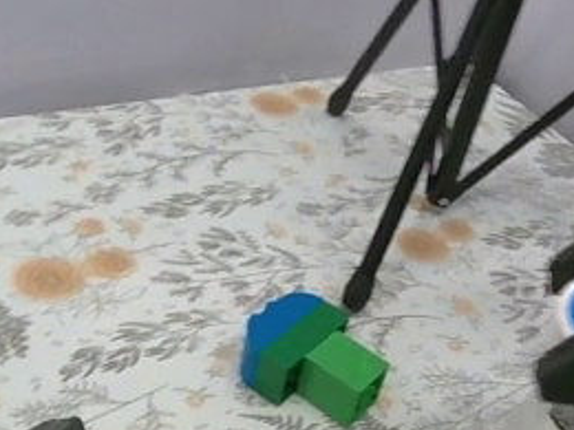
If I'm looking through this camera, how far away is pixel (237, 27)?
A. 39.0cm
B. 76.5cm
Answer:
B. 76.5cm
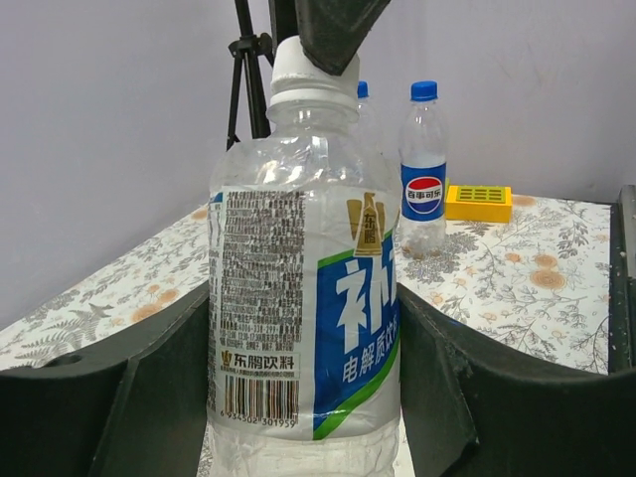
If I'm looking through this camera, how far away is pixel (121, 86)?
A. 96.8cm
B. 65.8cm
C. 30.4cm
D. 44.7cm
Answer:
B. 65.8cm
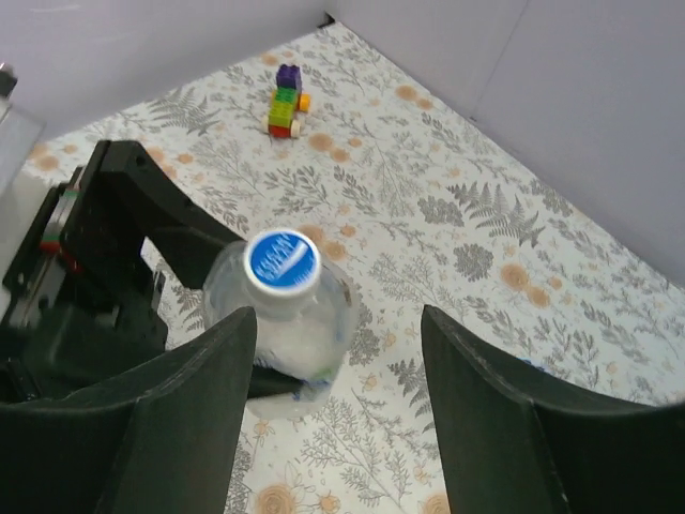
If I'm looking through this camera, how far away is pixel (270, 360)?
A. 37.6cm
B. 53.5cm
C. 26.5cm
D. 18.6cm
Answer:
D. 18.6cm
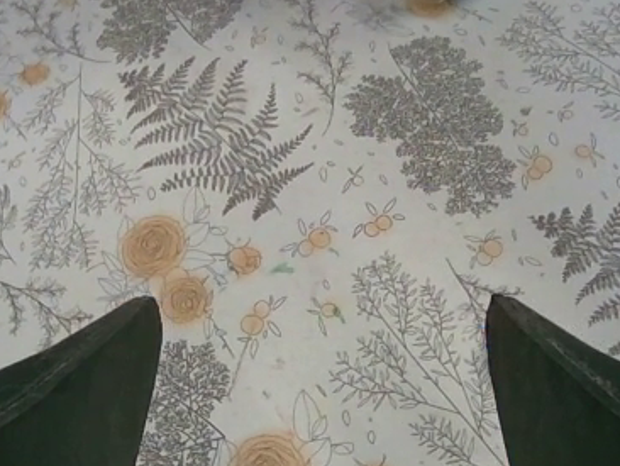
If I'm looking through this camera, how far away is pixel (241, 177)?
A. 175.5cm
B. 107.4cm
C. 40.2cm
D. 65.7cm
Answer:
C. 40.2cm
